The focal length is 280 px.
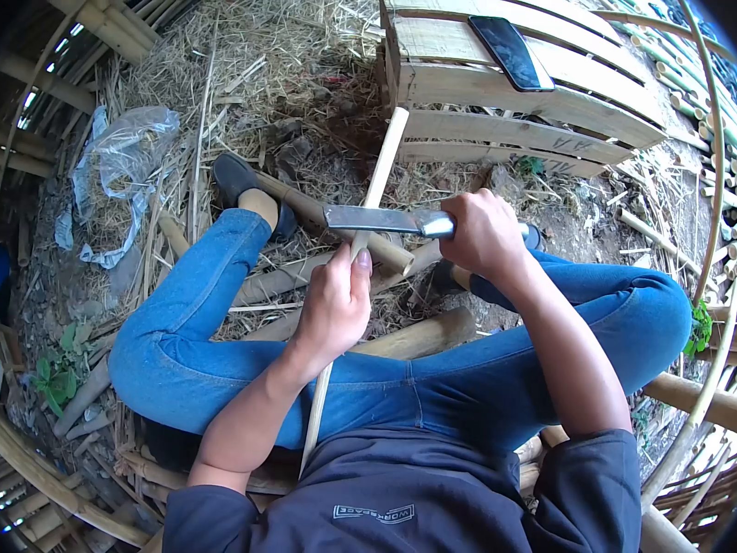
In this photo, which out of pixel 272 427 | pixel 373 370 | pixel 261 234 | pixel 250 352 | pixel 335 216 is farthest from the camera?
pixel 261 234

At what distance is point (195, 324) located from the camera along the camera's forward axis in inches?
14.46

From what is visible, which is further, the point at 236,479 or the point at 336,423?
the point at 336,423

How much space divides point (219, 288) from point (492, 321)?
1.871 feet

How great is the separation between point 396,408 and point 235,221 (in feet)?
1.399

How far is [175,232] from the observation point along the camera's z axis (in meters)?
0.586

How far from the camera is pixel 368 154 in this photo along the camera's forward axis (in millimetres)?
633

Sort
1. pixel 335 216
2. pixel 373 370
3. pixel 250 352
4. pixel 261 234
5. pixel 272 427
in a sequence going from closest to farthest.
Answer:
1. pixel 335 216
2. pixel 272 427
3. pixel 250 352
4. pixel 373 370
5. pixel 261 234

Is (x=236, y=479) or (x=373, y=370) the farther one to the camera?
(x=373, y=370)

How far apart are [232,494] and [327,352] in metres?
0.209

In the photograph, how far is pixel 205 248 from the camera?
43.5 cm

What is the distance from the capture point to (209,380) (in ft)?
0.978

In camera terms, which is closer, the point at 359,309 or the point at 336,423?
the point at 359,309

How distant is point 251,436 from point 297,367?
114 millimetres

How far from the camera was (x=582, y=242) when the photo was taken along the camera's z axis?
632 millimetres

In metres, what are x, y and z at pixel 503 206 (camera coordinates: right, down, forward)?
(0.149, -0.079, 0.283)

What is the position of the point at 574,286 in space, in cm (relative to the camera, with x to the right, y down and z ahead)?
(29.7, 1.2, 32.8)

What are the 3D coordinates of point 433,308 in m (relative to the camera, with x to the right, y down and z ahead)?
(0.143, 0.070, 0.609)

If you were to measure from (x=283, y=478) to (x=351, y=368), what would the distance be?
300mm

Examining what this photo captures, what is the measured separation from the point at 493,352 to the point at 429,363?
0.099 metres

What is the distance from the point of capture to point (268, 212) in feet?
1.799

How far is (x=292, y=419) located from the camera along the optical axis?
35.4 cm

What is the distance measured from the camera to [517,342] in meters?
0.341
